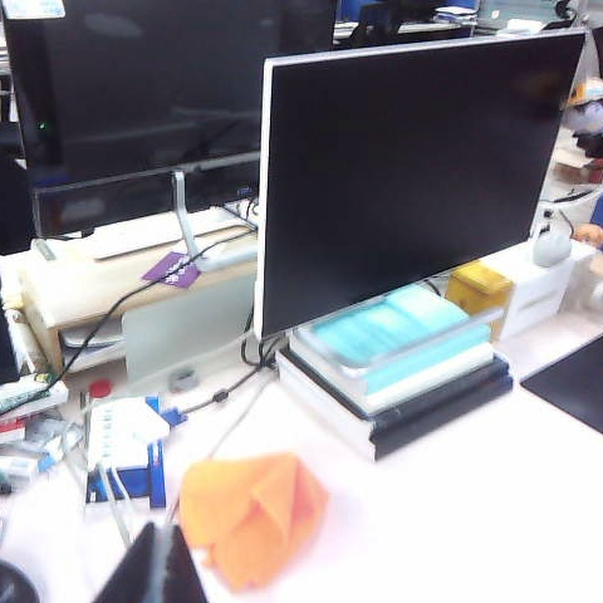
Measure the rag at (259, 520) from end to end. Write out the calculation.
Actual size ≈ 15.2 cm
Opposite edges: (203, 461), (296, 558)
Size in the image = √((296 - 203)² + (558 - 461)²) = 134 px
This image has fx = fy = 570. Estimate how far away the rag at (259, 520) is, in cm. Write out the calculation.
Depth = focal length × actual size / size in the image = 570 × 15.2 / 134 = 64.7 cm
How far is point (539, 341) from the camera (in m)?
1.009
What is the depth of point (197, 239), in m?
1.040
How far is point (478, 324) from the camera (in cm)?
86.9
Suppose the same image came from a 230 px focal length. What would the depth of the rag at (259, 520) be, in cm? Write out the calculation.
Depth = focal length × actual size / size in the image = 230 × 15.2 / 134 = 26.1 cm
